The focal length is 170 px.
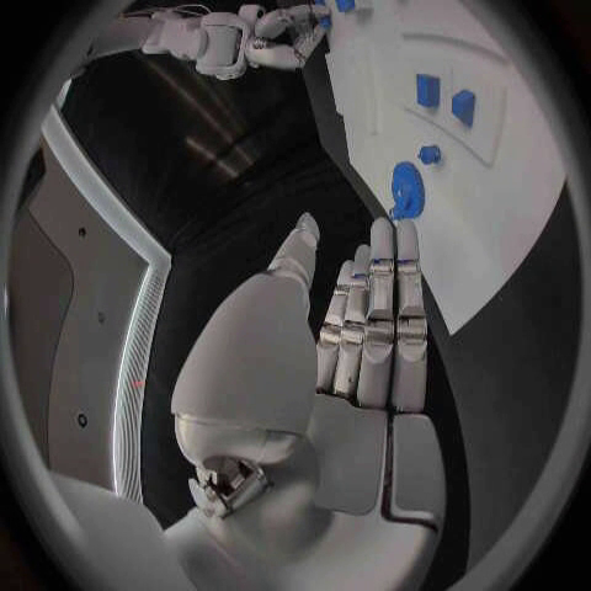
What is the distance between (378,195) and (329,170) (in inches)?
29.12

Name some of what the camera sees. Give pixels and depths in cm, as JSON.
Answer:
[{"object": "knob", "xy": [406, 187], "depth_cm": 15.9}]

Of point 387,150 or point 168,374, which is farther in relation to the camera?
point 168,374

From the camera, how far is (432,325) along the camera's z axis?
240 millimetres

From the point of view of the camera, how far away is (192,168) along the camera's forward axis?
2.899 ft

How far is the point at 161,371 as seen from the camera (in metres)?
0.942

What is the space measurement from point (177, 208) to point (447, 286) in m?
1.571

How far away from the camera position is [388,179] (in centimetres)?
21.8

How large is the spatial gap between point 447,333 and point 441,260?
0.329ft

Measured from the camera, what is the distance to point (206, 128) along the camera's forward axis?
2.367ft

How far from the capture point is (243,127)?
0.766 m

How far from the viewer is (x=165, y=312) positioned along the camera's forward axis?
109.9 centimetres

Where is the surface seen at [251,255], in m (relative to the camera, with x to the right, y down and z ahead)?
(-0.256, -0.176, 0.883)

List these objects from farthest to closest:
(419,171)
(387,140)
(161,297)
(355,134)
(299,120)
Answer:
1. (161,297)
2. (299,120)
3. (355,134)
4. (387,140)
5. (419,171)

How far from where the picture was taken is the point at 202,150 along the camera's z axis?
2.686ft

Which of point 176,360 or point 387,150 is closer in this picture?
point 387,150

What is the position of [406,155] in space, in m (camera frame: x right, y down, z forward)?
(0.131, -0.136, 0.152)

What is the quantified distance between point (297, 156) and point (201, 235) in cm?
86.0
